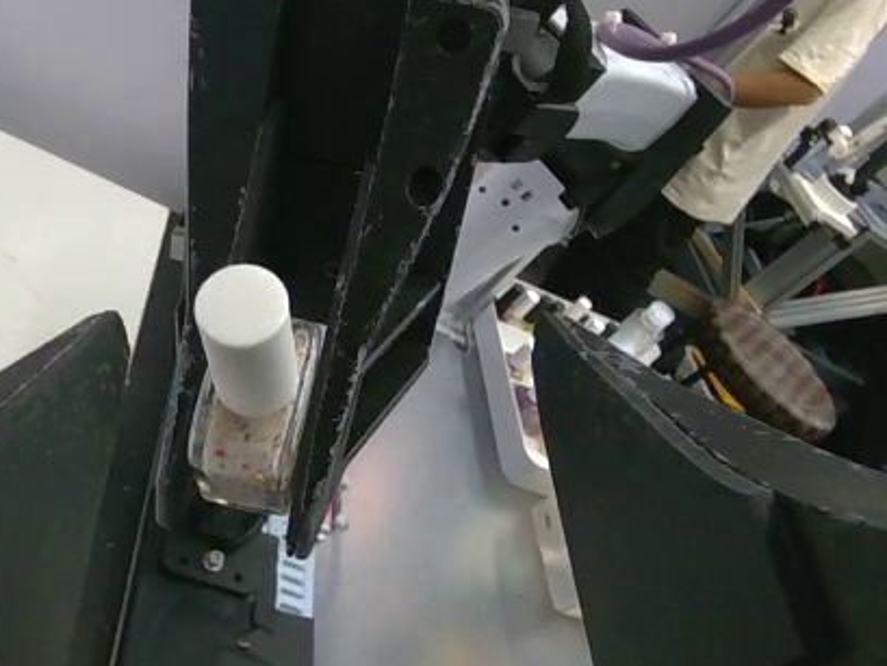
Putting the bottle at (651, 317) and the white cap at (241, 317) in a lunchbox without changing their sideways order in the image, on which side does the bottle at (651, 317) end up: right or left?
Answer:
right
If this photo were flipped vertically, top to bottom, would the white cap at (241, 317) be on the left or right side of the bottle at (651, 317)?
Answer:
left
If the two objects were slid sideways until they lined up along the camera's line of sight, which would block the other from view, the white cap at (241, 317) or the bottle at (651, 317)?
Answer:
the white cap
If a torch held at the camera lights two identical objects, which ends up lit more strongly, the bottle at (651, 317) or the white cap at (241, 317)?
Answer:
the white cap
